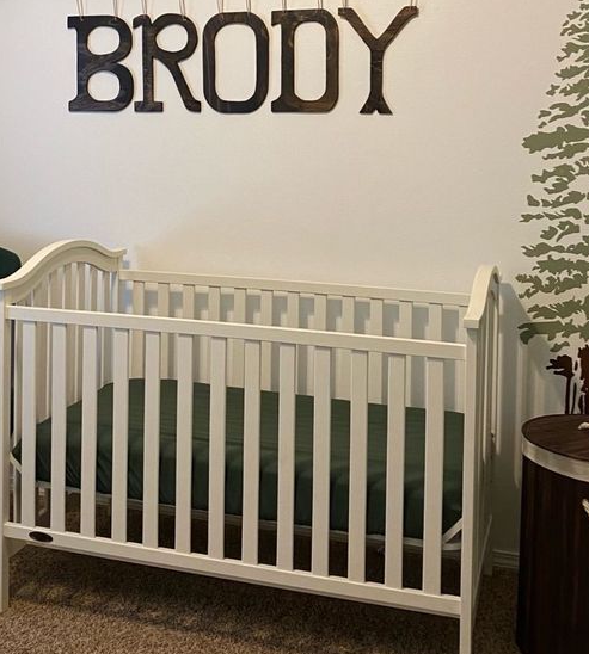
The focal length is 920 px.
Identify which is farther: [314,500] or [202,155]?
[202,155]

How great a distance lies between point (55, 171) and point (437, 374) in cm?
166

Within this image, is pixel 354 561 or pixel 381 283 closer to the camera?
pixel 354 561

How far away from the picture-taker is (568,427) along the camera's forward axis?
2391 millimetres

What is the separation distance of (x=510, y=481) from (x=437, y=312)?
57 centimetres

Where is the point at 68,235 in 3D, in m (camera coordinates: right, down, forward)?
(-0.78, -0.32, 3.16)

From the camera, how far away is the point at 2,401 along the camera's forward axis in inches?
94.9

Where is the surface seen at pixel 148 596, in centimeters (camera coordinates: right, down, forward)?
(-40, 74, 256)

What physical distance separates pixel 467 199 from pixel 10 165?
5.19 ft

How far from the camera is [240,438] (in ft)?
8.05

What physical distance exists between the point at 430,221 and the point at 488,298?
0.57 meters

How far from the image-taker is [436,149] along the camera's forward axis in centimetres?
275

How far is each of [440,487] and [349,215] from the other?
3.37ft

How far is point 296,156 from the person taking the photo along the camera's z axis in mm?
2882

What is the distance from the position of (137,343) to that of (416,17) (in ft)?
4.47

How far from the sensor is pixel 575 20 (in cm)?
259

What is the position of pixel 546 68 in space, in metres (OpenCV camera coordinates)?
(0.72, -0.74, 2.63)

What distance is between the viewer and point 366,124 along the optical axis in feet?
9.20

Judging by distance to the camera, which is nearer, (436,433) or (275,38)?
(436,433)

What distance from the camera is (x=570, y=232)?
2.68 meters

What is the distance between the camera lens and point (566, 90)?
2.63m
